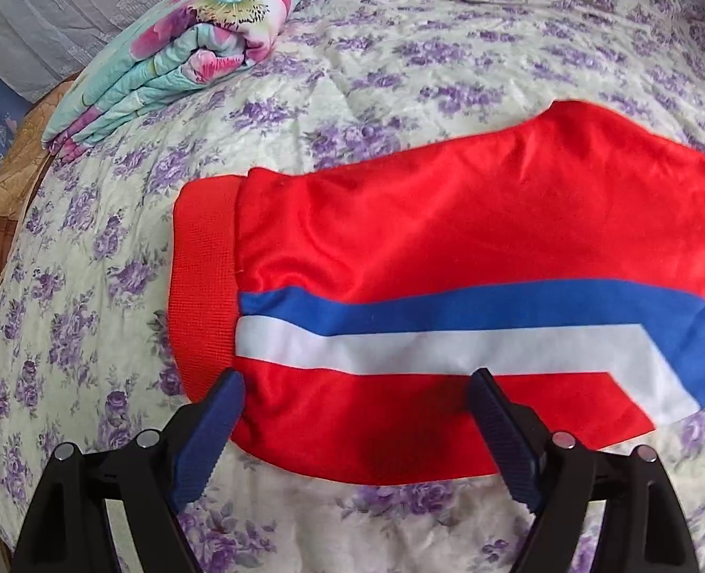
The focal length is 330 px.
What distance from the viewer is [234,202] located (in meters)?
0.14

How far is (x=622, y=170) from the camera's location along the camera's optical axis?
13.8 cm

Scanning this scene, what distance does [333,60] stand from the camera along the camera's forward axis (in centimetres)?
27.3

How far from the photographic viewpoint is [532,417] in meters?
0.08

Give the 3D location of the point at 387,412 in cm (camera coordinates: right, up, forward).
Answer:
(1.3, -4.7, 11.6)

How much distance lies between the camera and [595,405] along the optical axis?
96mm

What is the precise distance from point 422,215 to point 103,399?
0.21m

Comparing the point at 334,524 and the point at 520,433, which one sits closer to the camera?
the point at 520,433

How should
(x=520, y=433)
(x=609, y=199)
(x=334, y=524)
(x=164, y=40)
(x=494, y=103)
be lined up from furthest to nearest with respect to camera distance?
1. (x=164, y=40)
2. (x=494, y=103)
3. (x=609, y=199)
4. (x=334, y=524)
5. (x=520, y=433)

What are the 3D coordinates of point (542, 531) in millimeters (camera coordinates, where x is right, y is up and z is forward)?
(35, -46, 40)

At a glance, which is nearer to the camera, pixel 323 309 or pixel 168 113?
pixel 323 309

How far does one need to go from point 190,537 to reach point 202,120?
0.30 metres

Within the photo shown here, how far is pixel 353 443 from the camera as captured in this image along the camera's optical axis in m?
0.11

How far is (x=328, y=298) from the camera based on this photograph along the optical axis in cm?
13.5

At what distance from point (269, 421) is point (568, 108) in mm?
245

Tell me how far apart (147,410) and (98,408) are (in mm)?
50

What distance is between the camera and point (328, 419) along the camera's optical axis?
118 millimetres

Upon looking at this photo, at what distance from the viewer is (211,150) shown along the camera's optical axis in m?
0.21

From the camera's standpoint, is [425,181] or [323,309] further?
[425,181]

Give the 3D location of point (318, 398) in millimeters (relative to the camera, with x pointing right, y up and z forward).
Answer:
(-13, -43, 120)

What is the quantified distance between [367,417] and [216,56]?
368 millimetres

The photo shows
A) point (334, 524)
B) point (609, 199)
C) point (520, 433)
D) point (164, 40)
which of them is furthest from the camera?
point (164, 40)

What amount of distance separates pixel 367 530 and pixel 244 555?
0.175 ft
